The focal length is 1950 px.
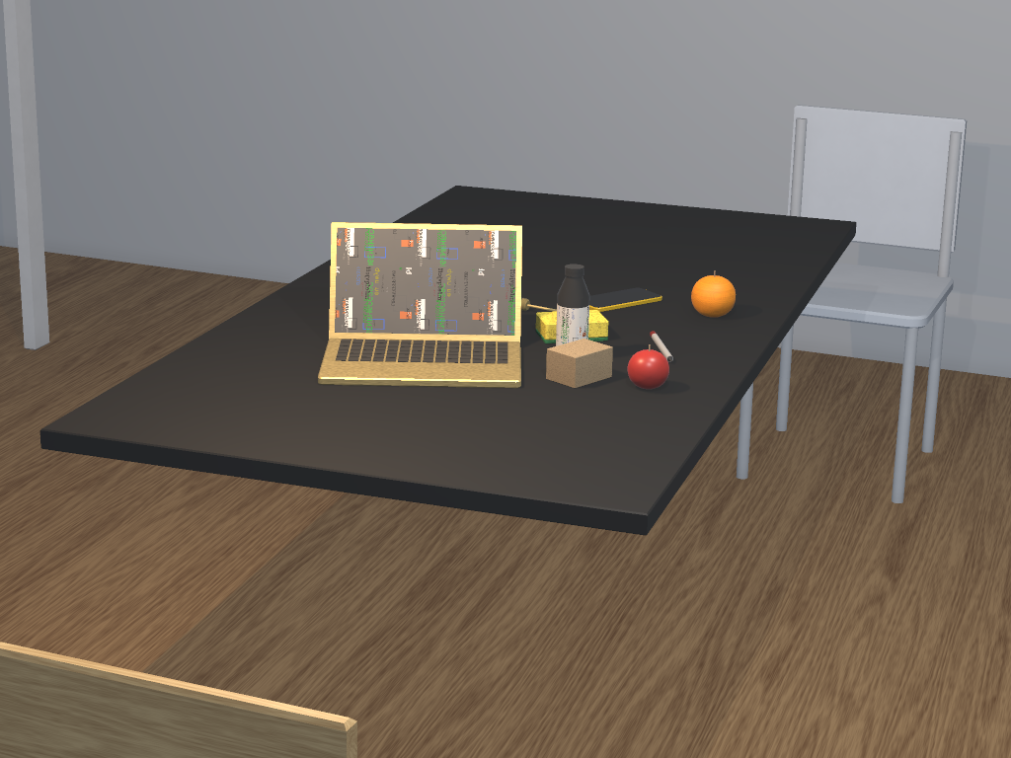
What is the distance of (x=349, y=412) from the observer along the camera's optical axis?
2780mm

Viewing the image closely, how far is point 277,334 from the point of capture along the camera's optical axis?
3137mm

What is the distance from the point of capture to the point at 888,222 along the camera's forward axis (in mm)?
4818

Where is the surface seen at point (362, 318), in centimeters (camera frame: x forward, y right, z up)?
(308.2, -22.6, 9.6)

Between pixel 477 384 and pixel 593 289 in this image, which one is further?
pixel 593 289

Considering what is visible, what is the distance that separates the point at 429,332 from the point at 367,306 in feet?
0.350

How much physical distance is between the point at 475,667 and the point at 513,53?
2.585 metres

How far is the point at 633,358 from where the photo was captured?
2889 millimetres

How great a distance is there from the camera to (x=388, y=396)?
285.0 centimetres

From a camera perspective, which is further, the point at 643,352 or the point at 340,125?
the point at 340,125

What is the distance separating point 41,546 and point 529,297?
147.6 cm

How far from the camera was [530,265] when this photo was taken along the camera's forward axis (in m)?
3.580

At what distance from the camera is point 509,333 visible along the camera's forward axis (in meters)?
3.082

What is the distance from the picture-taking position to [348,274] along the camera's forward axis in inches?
121.51

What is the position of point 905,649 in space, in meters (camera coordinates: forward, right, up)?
(3.853, 0.793, -0.537)

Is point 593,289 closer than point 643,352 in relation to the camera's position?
No

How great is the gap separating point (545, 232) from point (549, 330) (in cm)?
74.5

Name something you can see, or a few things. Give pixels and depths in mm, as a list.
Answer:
- laptop (425,305): 3084 mm
- bottle (573,307): 2992 mm
